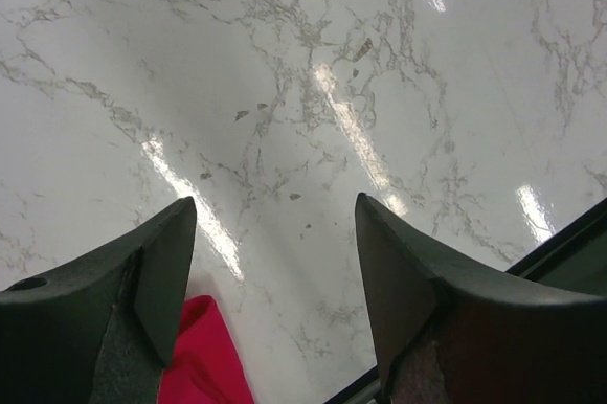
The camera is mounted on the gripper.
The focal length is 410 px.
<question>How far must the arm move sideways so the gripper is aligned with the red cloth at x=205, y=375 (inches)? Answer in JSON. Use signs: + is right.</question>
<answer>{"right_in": -2.4}</answer>
